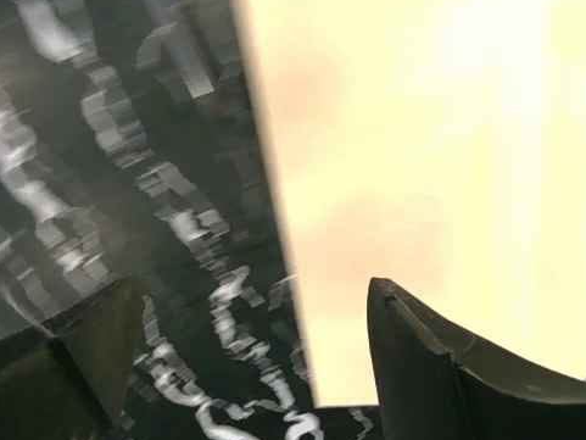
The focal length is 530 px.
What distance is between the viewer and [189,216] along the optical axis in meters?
0.248

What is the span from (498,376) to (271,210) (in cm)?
17.3

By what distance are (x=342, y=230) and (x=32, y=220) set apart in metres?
0.152

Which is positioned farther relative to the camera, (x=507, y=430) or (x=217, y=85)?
(x=217, y=85)

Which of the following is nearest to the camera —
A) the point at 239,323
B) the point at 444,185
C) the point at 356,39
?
the point at 356,39

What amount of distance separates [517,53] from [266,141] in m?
0.105

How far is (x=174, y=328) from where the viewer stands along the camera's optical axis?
0.279 meters

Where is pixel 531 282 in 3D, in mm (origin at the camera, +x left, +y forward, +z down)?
(-111, 248, 29)

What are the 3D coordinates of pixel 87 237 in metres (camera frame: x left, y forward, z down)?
(0.102, 0.258, 0.008)

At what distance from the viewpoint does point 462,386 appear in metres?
0.077

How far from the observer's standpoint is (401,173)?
0.753ft

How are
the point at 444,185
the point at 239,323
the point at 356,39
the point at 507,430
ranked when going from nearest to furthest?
the point at 507,430 < the point at 356,39 < the point at 444,185 < the point at 239,323

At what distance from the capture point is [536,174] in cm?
22.5

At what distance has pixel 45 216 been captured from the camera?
0.254m

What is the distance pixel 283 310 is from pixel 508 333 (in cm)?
11.1

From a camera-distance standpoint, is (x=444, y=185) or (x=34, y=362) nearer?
(x=34, y=362)

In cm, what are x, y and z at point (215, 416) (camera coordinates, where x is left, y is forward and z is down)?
(4.6, 30.6, 11.5)

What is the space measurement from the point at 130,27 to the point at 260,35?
0.172 feet

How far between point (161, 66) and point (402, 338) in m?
0.159

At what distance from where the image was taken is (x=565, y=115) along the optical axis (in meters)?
0.213

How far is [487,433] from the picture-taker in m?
0.068

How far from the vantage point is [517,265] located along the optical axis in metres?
0.245
